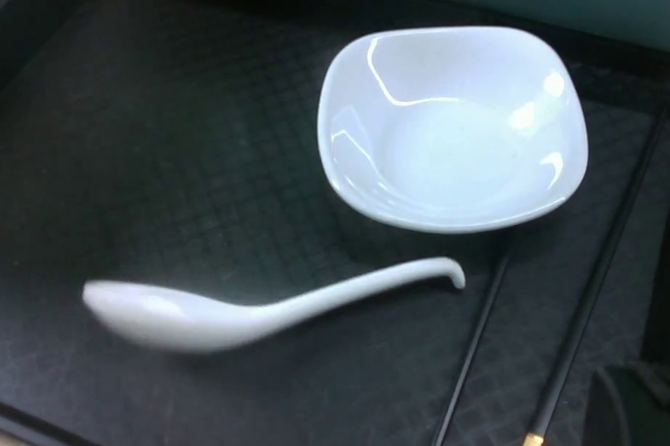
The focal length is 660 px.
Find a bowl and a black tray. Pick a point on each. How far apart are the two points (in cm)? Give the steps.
Bowl: at (452, 127), depth ≈ 35.2 cm
Black tray: at (120, 85), depth ≈ 37.6 cm
Offset across the image ≈ 18.9 cm
Depth offset = 37.6 - 35.2 = 2.4 cm
Distance = √(offset across the image² + depth offset²) = √(18.9² + 2.4²) = 19.1 cm
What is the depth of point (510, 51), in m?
0.344
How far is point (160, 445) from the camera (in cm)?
27.6
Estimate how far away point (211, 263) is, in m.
0.319
